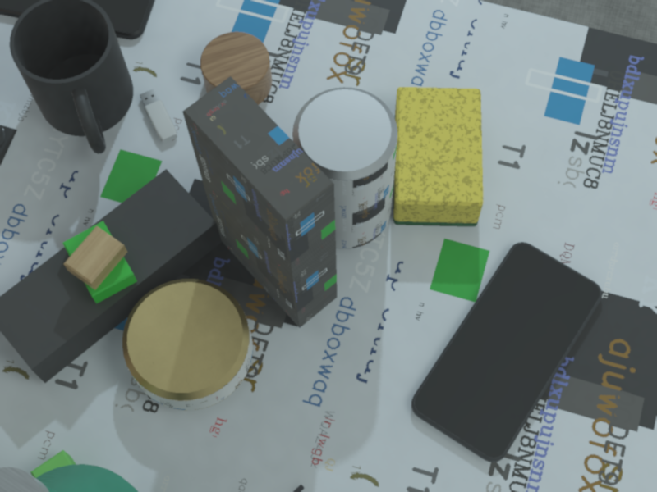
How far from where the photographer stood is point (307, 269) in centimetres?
67.1

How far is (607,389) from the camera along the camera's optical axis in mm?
737

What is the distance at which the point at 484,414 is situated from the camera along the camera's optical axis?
724mm

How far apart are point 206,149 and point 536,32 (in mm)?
339

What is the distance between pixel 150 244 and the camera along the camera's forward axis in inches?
29.32

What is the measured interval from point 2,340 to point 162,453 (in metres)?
0.14

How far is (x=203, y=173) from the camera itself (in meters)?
0.68

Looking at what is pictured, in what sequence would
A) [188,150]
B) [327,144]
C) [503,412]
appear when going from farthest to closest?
[188,150] → [503,412] → [327,144]

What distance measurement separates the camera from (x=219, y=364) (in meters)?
0.71

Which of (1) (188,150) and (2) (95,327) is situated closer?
(2) (95,327)

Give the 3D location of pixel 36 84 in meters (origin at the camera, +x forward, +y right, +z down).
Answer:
(0.755, -0.203, -0.112)

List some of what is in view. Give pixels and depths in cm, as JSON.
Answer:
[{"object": "mug", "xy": [69, 53], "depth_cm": 83.4}, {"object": "cylinder", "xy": [238, 64], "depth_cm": 80.2}]

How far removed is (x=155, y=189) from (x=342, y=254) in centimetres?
14.0

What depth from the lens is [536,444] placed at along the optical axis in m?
0.72

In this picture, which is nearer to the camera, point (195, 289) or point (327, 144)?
point (327, 144)

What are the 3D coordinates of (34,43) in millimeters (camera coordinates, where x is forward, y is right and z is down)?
(794, -216, -148)

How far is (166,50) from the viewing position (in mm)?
845

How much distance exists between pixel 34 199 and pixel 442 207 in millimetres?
299
